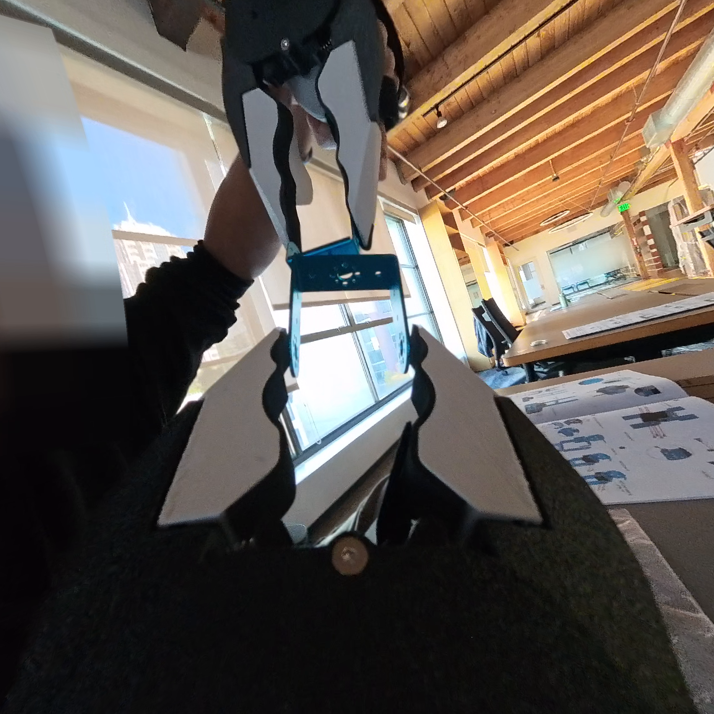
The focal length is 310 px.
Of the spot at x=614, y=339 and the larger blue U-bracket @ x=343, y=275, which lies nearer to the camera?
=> The larger blue U-bracket @ x=343, y=275
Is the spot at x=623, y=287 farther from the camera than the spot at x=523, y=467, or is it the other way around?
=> The spot at x=623, y=287
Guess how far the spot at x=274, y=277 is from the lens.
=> 241 cm
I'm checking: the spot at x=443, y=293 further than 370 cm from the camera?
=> Yes
